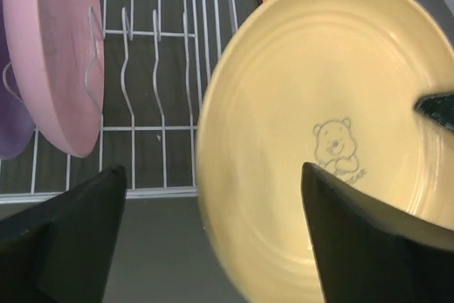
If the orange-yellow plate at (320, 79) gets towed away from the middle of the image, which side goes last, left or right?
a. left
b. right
a
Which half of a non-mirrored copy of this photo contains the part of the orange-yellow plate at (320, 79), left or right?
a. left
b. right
b
